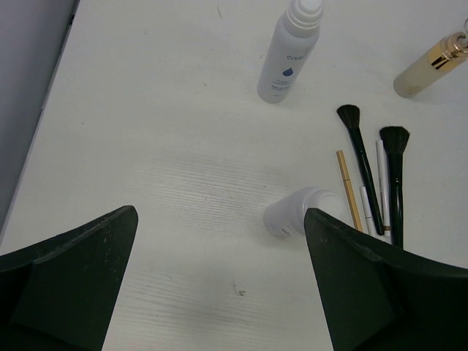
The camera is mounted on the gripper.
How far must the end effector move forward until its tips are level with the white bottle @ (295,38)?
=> 18 centimeters
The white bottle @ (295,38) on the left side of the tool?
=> No
